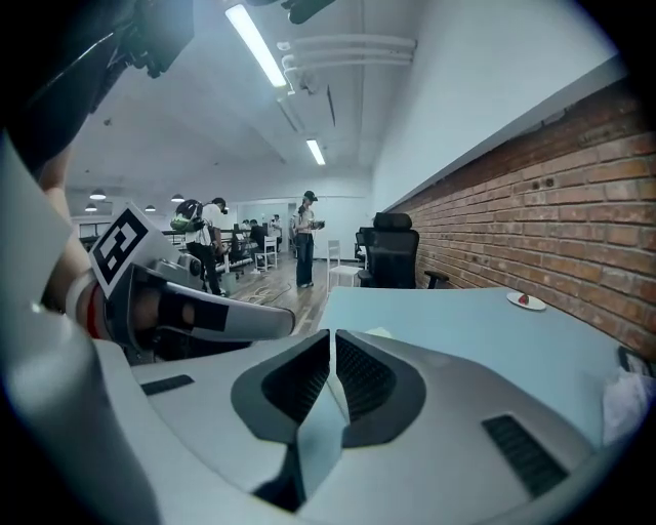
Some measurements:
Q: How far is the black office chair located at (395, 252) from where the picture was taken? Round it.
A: about 132 centimetres
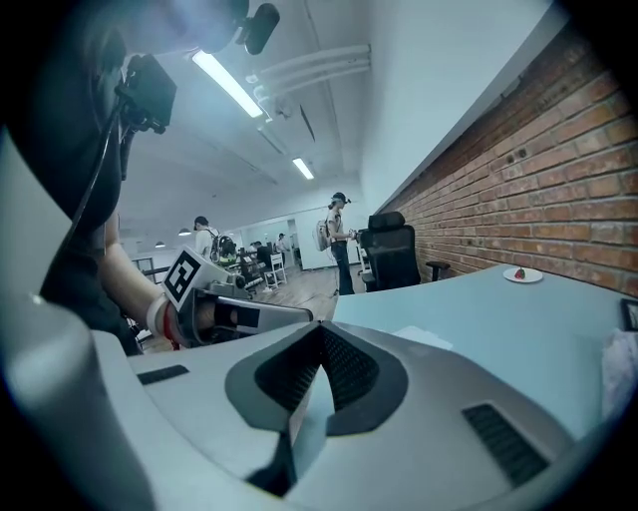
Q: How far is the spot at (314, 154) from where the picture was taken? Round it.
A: about 344 centimetres
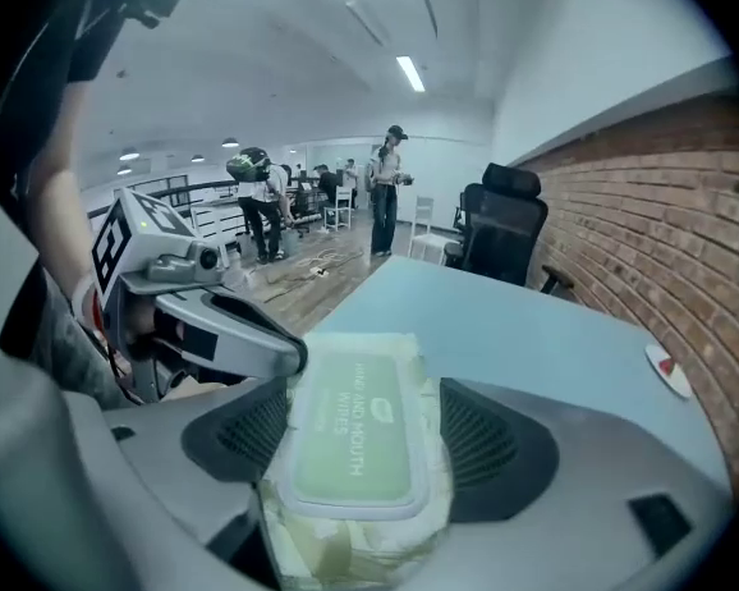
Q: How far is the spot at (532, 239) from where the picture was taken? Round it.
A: about 94 centimetres
